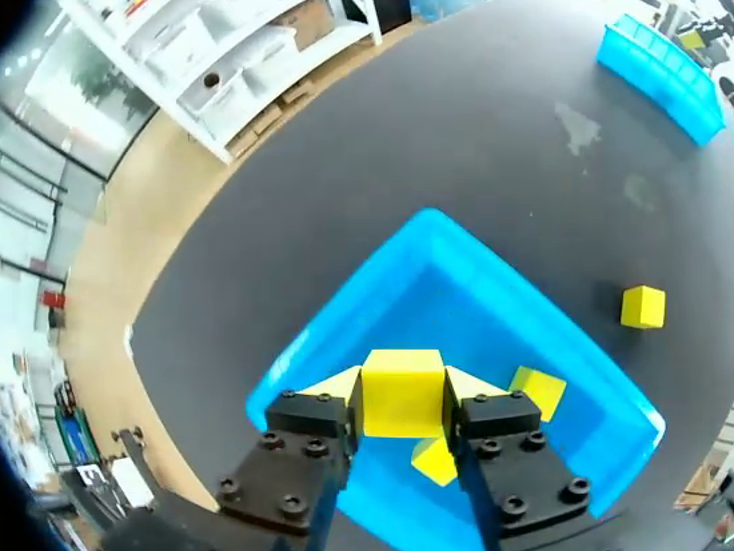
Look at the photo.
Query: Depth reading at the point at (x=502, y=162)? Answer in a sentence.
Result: From the lens, the point at (x=502, y=162) is about 0.216 meters away.
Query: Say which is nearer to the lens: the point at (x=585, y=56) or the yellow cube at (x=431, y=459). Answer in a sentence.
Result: For the point at (x=585, y=56) versus the yellow cube at (x=431, y=459), closer to the camera is the yellow cube at (x=431, y=459).
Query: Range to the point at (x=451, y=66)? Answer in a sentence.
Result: From the viewpoint of this photo, the point at (x=451, y=66) is 0.253 meters away.
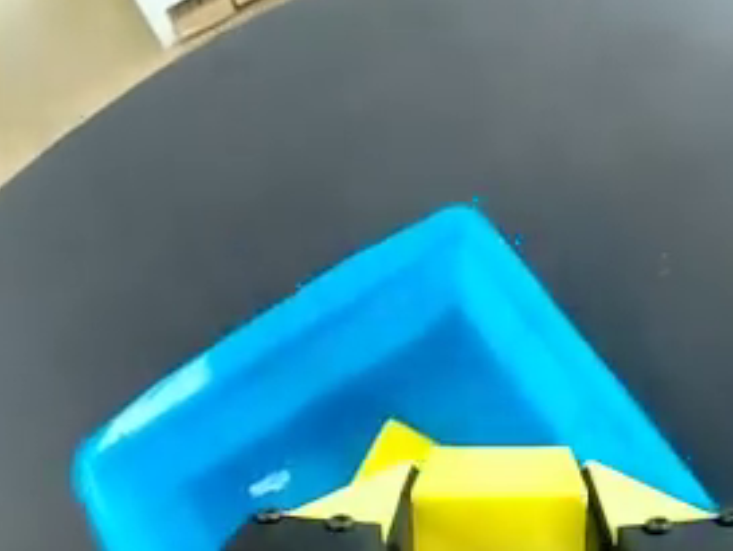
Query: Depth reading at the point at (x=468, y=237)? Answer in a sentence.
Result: From the lens, the point at (x=468, y=237) is about 0.177 meters away.
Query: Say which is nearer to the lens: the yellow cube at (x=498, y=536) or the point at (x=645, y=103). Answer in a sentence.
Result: For the yellow cube at (x=498, y=536) versus the point at (x=645, y=103), closer to the camera is the yellow cube at (x=498, y=536).
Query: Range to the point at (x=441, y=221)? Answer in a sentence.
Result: From the viewpoint of this photo, the point at (x=441, y=221) is 0.179 meters away.
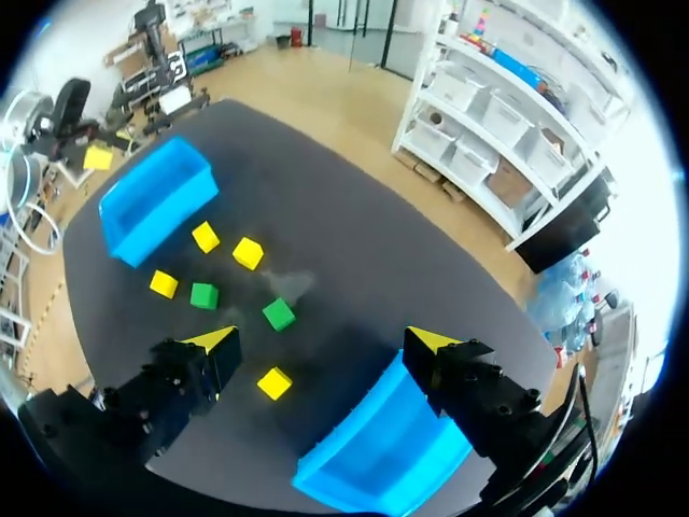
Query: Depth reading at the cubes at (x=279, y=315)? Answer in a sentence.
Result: From the lens, the cubes at (x=279, y=315) is about 0.268 meters away.
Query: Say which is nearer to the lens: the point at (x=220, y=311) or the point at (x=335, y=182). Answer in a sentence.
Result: For the point at (x=220, y=311) versus the point at (x=335, y=182), closer to the camera is the point at (x=220, y=311).
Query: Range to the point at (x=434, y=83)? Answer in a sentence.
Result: From the viewpoint of this photo, the point at (x=434, y=83) is 0.927 meters away.
